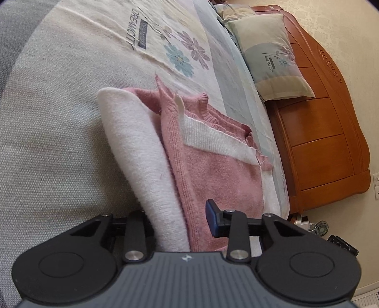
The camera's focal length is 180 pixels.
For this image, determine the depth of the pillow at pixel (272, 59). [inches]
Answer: 32.9 in
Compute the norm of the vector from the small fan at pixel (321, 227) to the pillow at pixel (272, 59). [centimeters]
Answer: 104.4 cm
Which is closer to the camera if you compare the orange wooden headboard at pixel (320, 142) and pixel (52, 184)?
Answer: pixel (52, 184)
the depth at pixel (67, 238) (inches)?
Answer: 2.3 in
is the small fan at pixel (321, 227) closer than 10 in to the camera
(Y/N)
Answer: N
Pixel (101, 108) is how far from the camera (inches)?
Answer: 3.9 in
